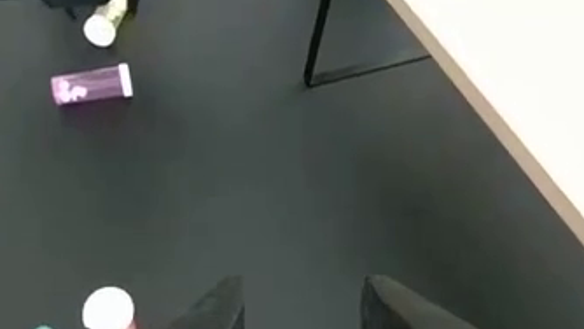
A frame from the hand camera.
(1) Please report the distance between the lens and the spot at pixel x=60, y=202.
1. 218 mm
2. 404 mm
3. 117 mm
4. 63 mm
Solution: 2.
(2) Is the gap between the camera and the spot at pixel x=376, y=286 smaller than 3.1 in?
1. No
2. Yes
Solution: 1.
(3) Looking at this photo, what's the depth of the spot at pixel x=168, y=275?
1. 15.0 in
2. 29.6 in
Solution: 1.
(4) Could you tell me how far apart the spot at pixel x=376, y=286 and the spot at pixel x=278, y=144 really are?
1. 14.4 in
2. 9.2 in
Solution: 1.
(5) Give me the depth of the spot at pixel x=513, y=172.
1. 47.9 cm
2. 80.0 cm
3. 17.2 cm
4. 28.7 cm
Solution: 1.
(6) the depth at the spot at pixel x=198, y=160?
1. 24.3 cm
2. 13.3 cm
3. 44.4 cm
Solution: 3.
